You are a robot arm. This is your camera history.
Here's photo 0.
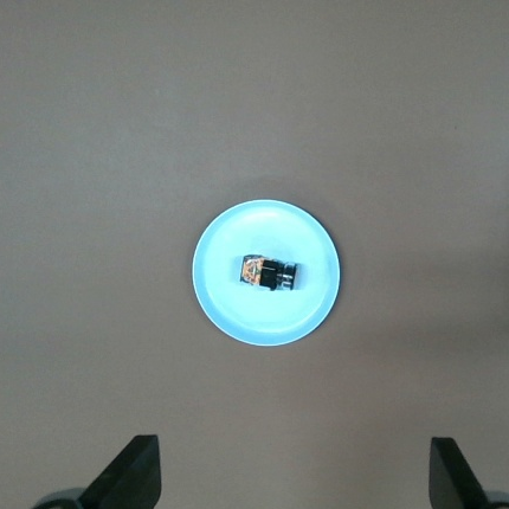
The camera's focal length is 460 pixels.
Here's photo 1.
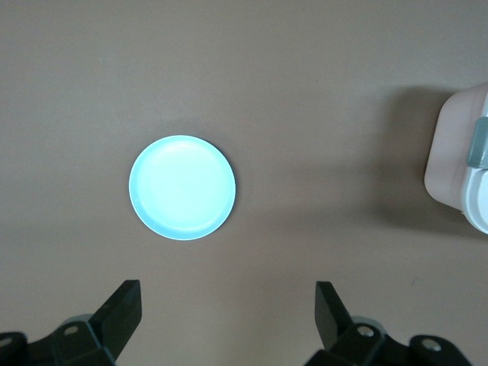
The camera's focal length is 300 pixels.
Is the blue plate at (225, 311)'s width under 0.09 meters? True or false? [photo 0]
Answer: false
